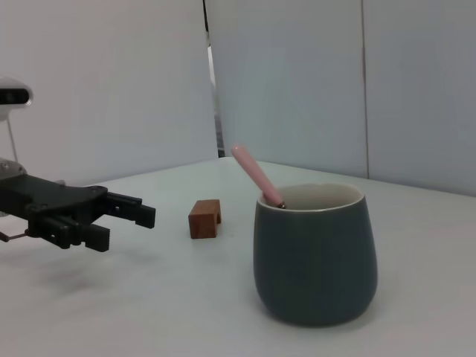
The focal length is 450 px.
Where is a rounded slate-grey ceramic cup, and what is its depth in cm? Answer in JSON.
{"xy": [314, 259], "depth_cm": 30.5}
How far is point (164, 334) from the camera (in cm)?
33.6
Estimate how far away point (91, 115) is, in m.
0.869
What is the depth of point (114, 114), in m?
0.892
